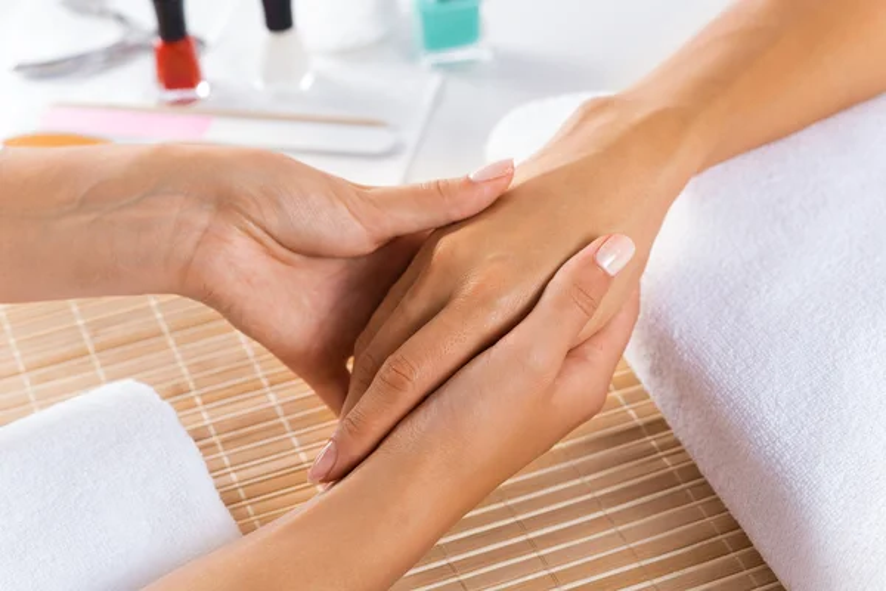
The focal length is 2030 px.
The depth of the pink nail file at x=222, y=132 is 97.2cm.
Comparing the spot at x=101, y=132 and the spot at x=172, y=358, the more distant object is the spot at x=101, y=132.
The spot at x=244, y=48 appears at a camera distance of 105.0cm.
